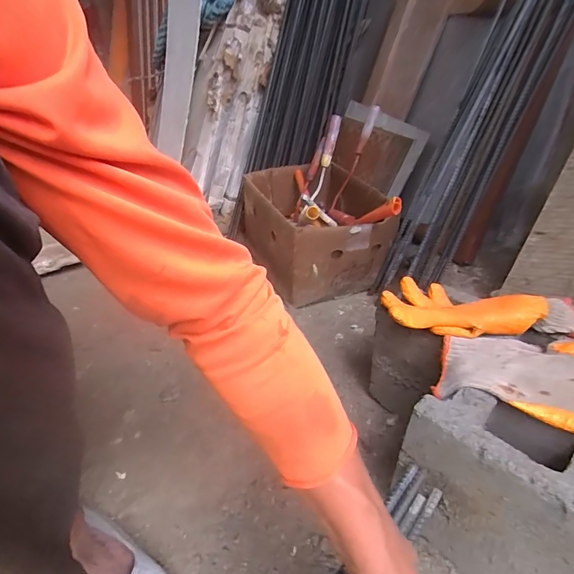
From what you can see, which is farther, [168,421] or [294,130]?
[294,130]

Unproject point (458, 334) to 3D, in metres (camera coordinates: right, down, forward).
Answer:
(0.207, 0.058, 0.473)

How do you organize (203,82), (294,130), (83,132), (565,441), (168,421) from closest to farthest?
(83,132) < (565,441) < (168,421) < (203,82) < (294,130)

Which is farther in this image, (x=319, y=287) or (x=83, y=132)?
(x=319, y=287)

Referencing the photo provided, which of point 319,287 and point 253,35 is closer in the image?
point 319,287

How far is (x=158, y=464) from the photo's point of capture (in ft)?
1.74

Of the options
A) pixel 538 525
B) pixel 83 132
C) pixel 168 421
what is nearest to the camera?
pixel 83 132

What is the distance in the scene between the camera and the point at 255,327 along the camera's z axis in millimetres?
260

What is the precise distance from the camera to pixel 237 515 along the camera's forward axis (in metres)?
0.49

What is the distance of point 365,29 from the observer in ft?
3.36

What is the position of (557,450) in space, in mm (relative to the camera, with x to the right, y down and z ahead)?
(277, 167, 403)

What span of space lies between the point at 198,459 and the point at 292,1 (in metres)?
1.11

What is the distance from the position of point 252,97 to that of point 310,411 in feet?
3.11

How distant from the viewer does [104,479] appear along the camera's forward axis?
0.51 meters

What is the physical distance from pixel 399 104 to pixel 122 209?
0.98m

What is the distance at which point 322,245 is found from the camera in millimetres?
733

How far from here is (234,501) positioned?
1.668ft

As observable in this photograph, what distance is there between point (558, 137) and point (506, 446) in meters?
0.71

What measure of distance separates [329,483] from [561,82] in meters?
0.87

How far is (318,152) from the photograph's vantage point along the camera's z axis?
0.93m

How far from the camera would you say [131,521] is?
1.545 feet

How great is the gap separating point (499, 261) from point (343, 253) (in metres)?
0.41

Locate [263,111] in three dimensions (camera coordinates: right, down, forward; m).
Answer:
(-0.067, -0.481, 1.041)
